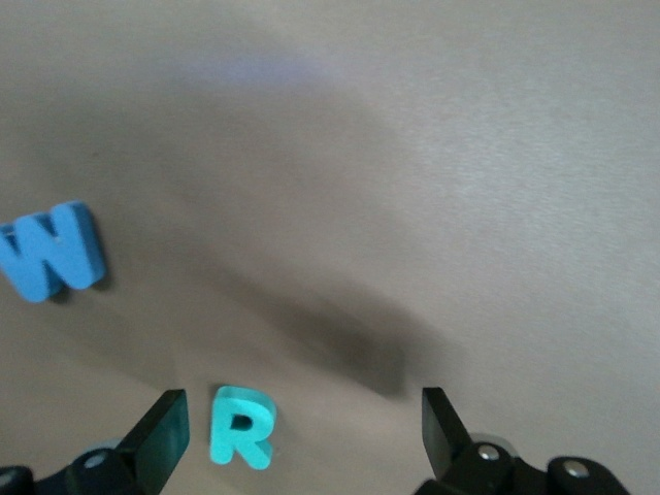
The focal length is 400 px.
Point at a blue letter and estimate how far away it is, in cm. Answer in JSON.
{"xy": [52, 250], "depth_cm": 14.4}
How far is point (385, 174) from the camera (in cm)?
13.9
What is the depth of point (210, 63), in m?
0.132
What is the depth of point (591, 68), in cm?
12.7
